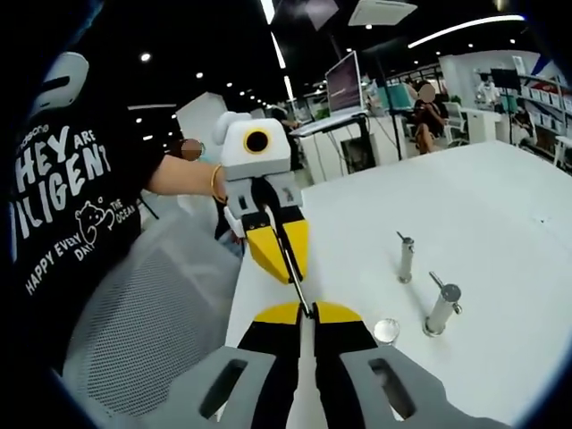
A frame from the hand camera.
Range to pixel (307,131)?
A: 10.9 inches B: 15.7 inches C: 22.8 inches D: 7.5 inches

C: 22.8 inches

The cotter pin at (295,278) — depth?
A: 17.3 inches B: 4.8 inches C: 2.5 inches D: 9.1 inches

B: 4.8 inches

i need the depth for pixel (203,101)
A: 85.4 inches B: 39.4 inches C: 58.0 inches D: 125.6 inches

D: 125.6 inches

what's the real distance pixel (203,101) to the cotter pin at (295,278)
A: 285.7 inches B: 111.1 inches C: 69.3 inches D: 178.2 inches

D: 178.2 inches

Pixel (407,73) is how far from pixel (387,120)?
A: 68.2 inches B: 132.0 inches C: 255.6 inches D: 494.9 inches

B: 132.0 inches

